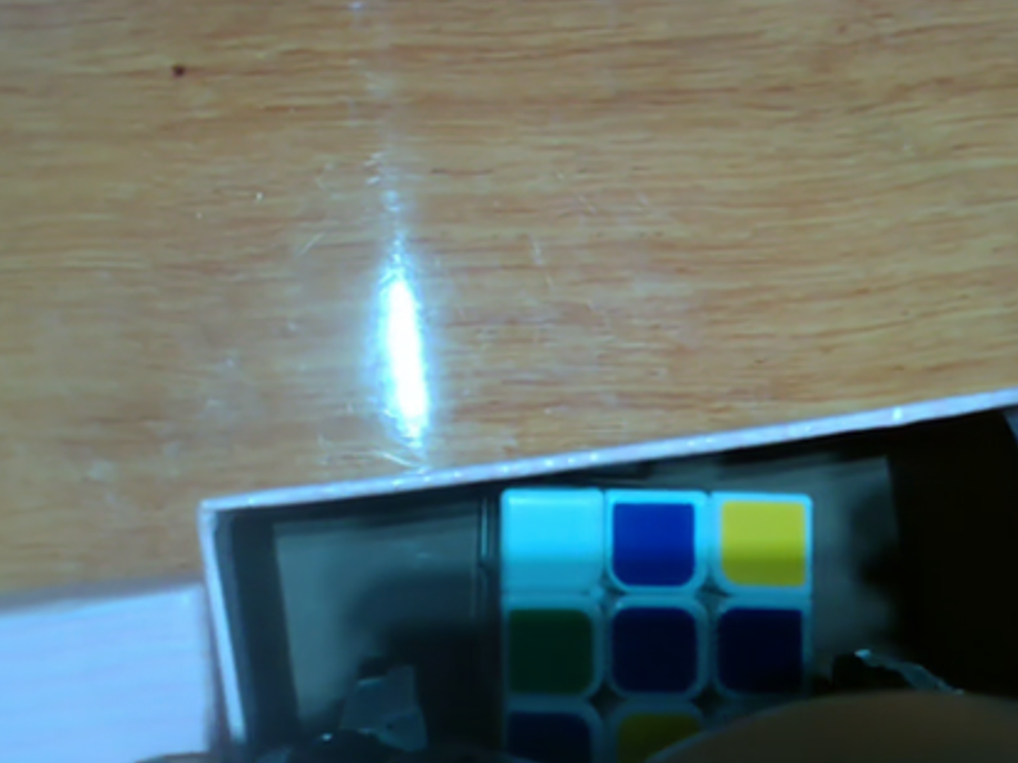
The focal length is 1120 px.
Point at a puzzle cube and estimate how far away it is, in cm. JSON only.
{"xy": [660, 529], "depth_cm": 19.6}
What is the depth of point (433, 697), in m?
0.251
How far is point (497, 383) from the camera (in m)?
0.257
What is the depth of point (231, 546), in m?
0.197
